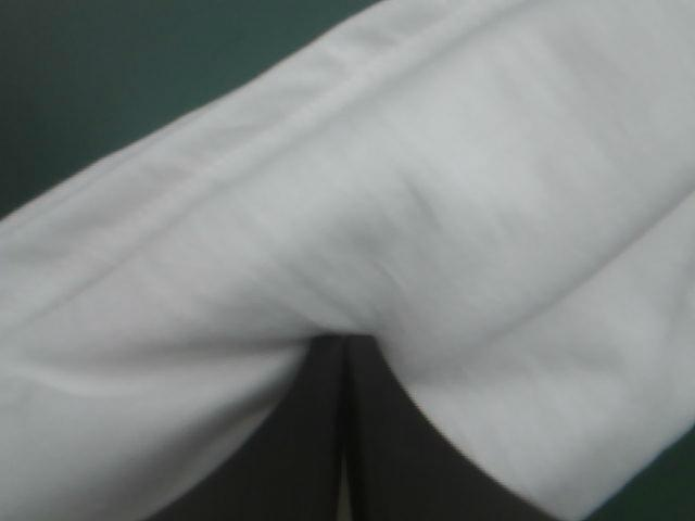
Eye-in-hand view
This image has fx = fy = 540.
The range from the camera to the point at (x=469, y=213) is 4.6 in.
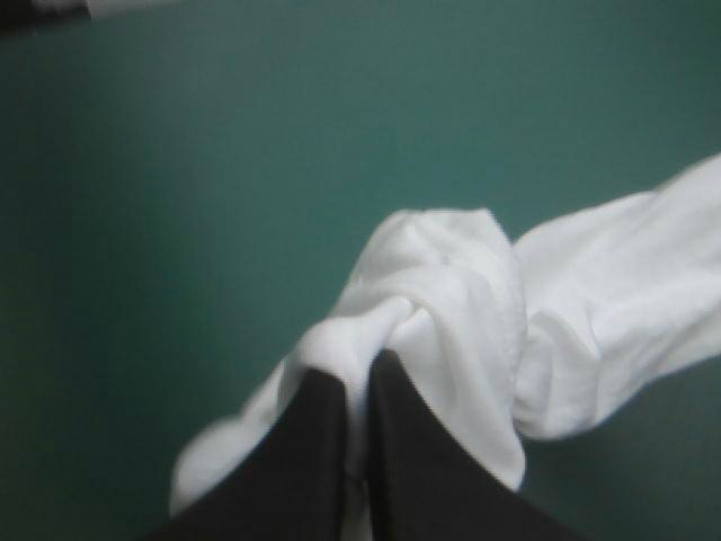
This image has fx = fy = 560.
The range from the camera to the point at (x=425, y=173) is 21.5 in.
